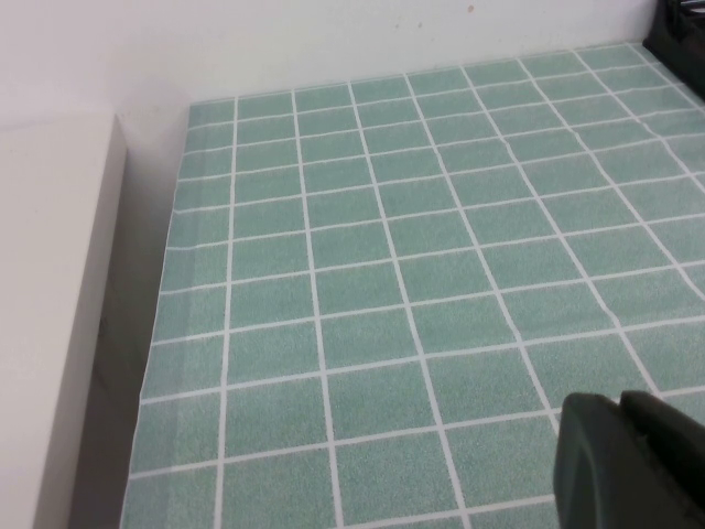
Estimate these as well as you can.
Q: For this image, determine the depth of the white ledge at pixel (55, 309).
A. 0.70 m
B. 0.36 m
A: B. 0.36 m
Q: i need the depth for the tiled table at pixel (387, 243)
A. 0.18 m
B. 0.39 m
C. 0.85 m
A: B. 0.39 m
Q: Find the depth of point (266, 453).
A. 1.68 m
B. 0.93 m
C. 0.29 m
D. 0.51 m
A: C. 0.29 m
Q: Which has more distance from the camera: point (409, 293) or point (132, 171)?
A. point (409, 293)
B. point (132, 171)
A: B. point (132, 171)
Q: quick check: point (552, 321) or point (432, 120) closer to cam?
A. point (432, 120)
B. point (552, 321)
A: B. point (552, 321)
Q: Depth of point (123, 71) from the viewer?
A. 1.12 m
B. 2.41 m
C. 0.24 m
D. 0.52 m
A: D. 0.52 m
Q: the depth at point (489, 389)?
A. 0.30 m
B. 1.25 m
C. 2.56 m
D. 0.61 m
A: A. 0.30 m
